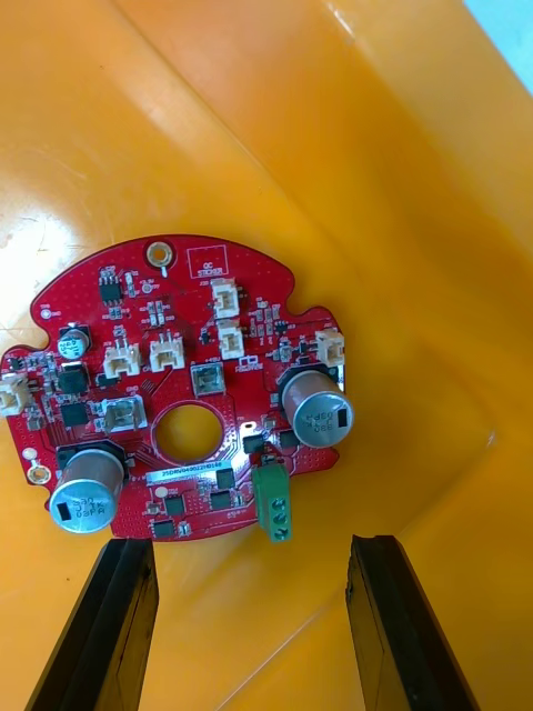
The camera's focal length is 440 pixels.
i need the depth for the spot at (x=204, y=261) It's 10.8 centimetres away.
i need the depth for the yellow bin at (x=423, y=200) It's 12.8 centimetres away.
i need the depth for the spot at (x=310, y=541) It's 14.1 centimetres away.
